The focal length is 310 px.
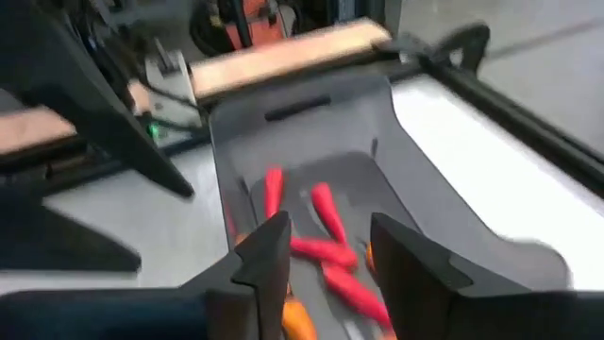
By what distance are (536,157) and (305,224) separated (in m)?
0.221

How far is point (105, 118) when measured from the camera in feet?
0.273

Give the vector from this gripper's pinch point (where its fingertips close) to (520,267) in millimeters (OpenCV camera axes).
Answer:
(94, 27, 37)

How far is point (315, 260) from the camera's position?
0.727 ft

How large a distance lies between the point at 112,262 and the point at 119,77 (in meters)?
0.202

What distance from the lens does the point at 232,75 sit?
41.4cm

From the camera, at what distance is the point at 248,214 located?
25.7cm

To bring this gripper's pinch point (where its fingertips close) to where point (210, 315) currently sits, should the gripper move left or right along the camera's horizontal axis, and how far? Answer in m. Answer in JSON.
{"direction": "left", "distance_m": 0.022}

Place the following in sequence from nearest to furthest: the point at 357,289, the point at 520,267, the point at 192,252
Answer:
the point at 520,267 → the point at 357,289 → the point at 192,252

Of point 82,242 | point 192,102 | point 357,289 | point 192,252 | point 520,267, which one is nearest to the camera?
point 82,242

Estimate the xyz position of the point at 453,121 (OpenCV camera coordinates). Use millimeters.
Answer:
(156, -54, 318)

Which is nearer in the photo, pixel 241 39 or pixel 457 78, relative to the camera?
pixel 457 78

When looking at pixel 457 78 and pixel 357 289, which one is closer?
pixel 357 289

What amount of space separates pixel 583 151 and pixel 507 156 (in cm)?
5.5

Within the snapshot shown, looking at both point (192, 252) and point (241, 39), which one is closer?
point (192, 252)

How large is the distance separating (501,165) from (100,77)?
0.301 m

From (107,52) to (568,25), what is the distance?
3106mm

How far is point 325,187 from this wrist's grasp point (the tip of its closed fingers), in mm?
140

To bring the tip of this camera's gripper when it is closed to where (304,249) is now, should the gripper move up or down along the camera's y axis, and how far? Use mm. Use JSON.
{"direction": "down", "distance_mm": 37}

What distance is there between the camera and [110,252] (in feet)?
0.324

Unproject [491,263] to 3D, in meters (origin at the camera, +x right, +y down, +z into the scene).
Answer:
(0.104, 0.051, 0.168)

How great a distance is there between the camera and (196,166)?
0.300 m

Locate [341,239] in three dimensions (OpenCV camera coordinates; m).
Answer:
(0.027, 0.049, 0.226)

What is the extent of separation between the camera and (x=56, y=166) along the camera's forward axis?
297 mm

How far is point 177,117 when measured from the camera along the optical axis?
1.059 feet

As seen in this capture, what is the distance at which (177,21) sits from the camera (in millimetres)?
2068

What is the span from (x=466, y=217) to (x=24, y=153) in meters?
0.401
